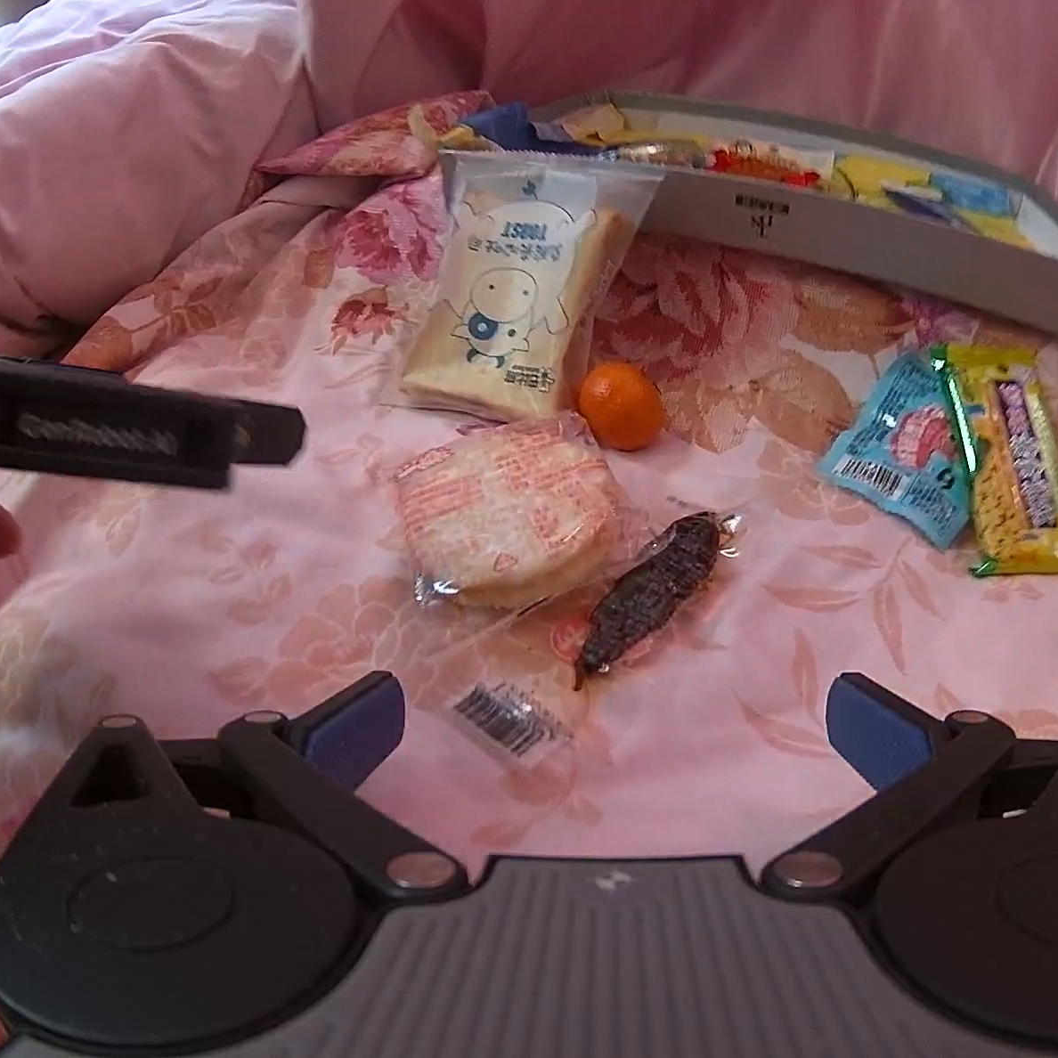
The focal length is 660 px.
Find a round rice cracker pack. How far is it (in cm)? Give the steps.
Location: (504, 516)
Endpoints: (404, 550), (615, 479)
Size in the image = √((615 − 404)² + (550 − 479)²) = 223 px
Real size ≈ 7.2 cm
Distance from the camera = focal length × real size / size in the image = 660 × 7.2 / 223 = 21.3 cm
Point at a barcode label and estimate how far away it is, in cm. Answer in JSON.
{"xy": [508, 716], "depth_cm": 17.3}
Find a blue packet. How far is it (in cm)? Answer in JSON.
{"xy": [900, 444], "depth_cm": 25.6}
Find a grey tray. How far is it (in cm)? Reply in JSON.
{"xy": [878, 235], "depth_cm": 24.7}
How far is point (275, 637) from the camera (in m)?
0.183
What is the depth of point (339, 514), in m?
0.225
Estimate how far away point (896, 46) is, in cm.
37.5
